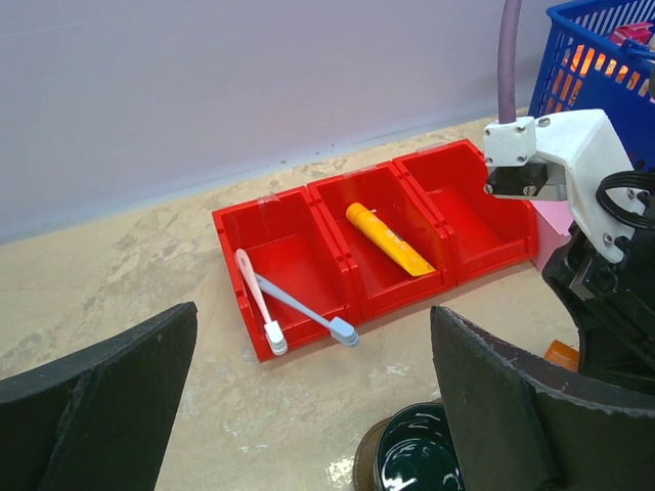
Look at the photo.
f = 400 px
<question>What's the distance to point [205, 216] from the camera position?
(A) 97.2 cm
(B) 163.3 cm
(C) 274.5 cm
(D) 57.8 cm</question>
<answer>D</answer>
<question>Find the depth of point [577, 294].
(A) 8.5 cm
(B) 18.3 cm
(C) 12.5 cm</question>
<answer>B</answer>
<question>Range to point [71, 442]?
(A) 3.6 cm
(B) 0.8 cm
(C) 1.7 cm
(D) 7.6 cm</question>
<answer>D</answer>
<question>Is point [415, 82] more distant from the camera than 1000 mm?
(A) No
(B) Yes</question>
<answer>A</answer>
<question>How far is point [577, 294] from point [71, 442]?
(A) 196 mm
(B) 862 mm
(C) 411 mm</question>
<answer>A</answer>
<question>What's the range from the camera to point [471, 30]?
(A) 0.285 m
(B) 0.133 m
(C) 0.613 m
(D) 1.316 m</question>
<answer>C</answer>
